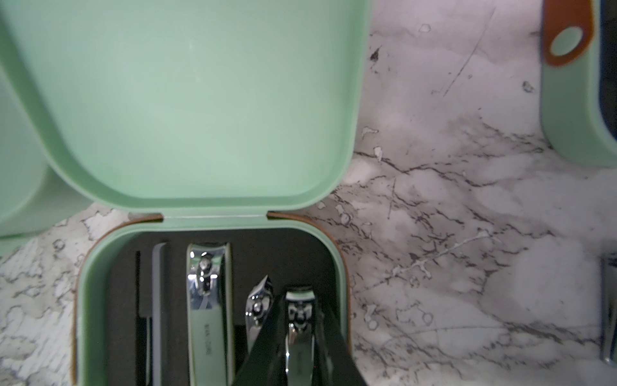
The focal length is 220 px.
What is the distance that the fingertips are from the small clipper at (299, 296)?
0.6 inches
